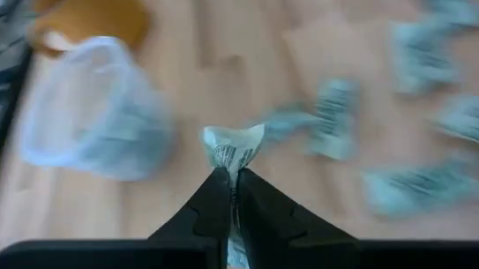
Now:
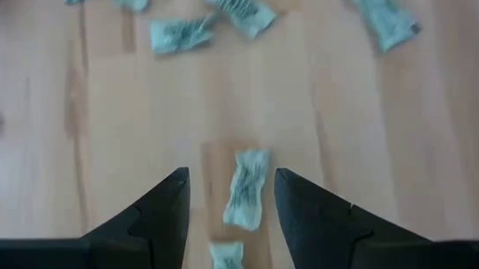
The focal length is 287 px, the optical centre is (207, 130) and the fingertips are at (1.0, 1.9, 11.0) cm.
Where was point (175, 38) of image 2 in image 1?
[410, 191]
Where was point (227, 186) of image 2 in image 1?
out of view
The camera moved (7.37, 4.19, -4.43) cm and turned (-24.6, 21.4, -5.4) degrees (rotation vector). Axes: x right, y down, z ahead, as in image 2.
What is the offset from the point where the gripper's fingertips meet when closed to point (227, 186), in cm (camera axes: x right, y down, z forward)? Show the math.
In image 1: out of view, so can't triangulate
Depth ≈ 21.2 cm
Right of the camera = (x - centre x) * depth / focal length = (227 - 207) * 21.2 / 287 = 1.5 cm
Down from the camera = (y - centre y) * depth / focal length = (186 - 130) * 21.2 / 287 = 4.1 cm
Offset = (right, down, depth) - fingertips = (1.5, 4.1, 21.2) - (1.0, 1.9, 11.0) = (0.5, 2.2, 10.2) cm
Between the fingers? no
